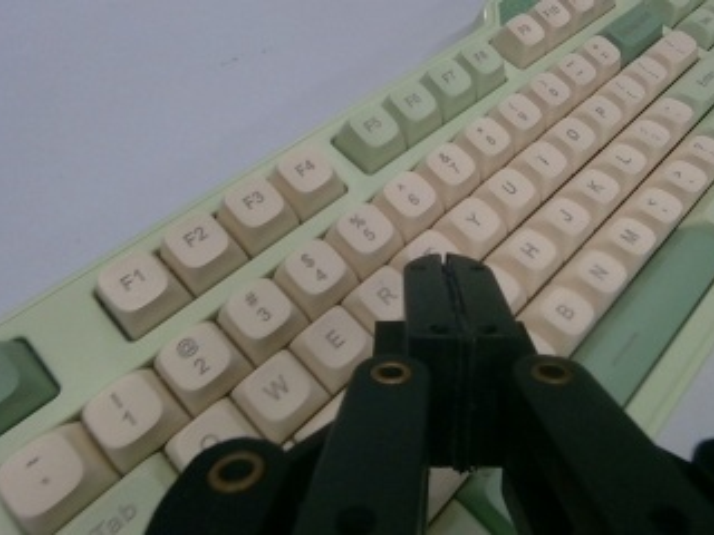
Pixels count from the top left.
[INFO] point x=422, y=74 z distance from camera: 17.9 centimetres
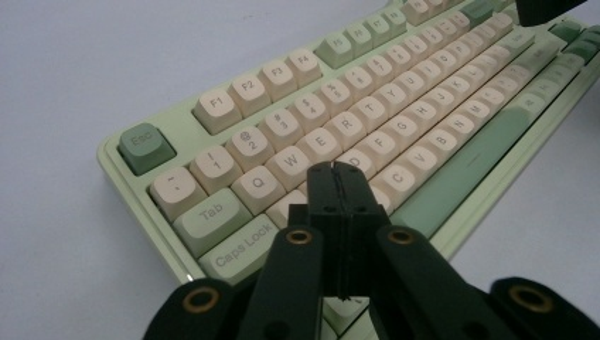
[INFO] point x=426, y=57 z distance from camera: 20.2 centimetres
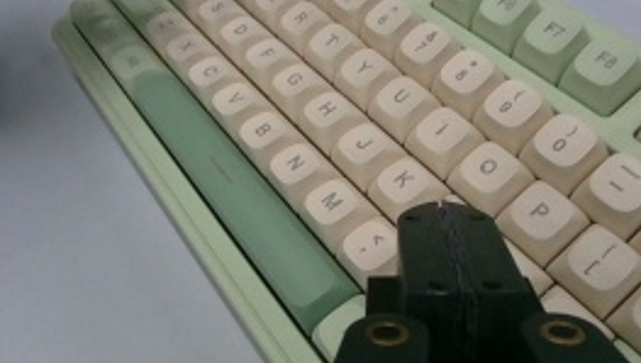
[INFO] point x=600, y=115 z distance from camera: 14.3 centimetres
